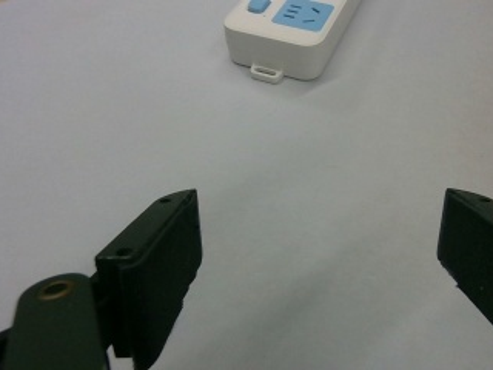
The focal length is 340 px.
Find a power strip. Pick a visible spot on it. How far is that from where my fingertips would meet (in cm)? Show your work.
Where the fingertips would meet: pixel (322, 207), depth: about 11.4 cm
Power strip: pixel (284, 33), depth: about 21.5 cm
Ahead = object depth - fingertip depth = 21.5 - 11.4 = 10.1 cm
Right of the fingertips: about -1.6 cm
Down from the fingertips: about -10.6 cm
Total distance = sqrt(ahead^2 + right^2 + down^2) = sqrt(10.1^2 + (-1.6)^2 + (-10.6)^2) = 14.7 cm
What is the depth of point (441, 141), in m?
0.205
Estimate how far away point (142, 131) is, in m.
0.207
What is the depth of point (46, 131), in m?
0.207
